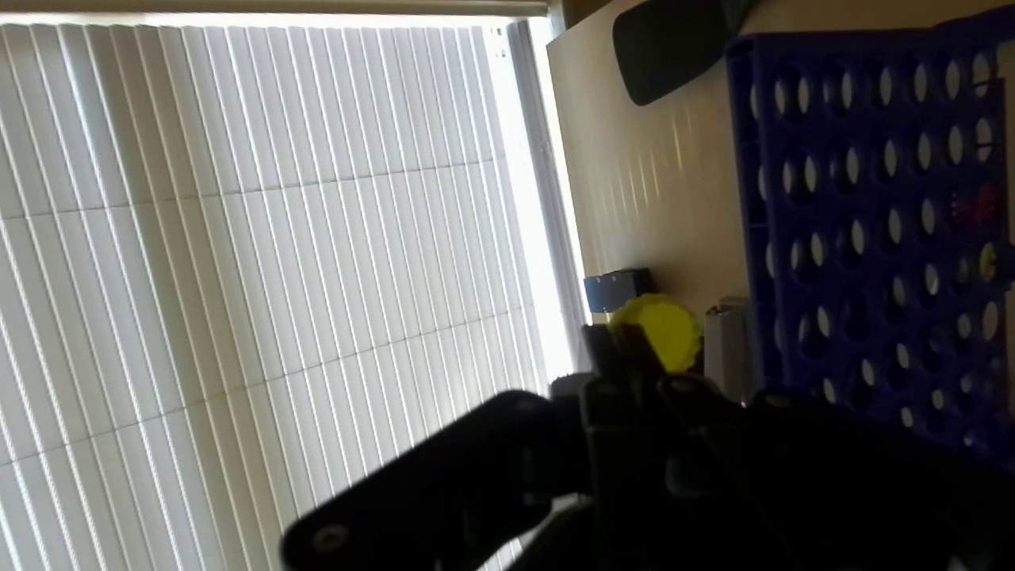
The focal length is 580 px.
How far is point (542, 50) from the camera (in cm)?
77.3
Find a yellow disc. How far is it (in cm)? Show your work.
Location: (671, 327)
Opposite edges: (627, 302), (696, 355)
Size in the image = √((696 - 627)² + (355 - 302)²) = 87 px
Physical size ≈ 2.6 cm
Depth = focal length × physical size / size in the image = 580 × 2.6 / 87 = 17.3 cm
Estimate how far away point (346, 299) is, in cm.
69.1
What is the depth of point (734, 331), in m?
0.557
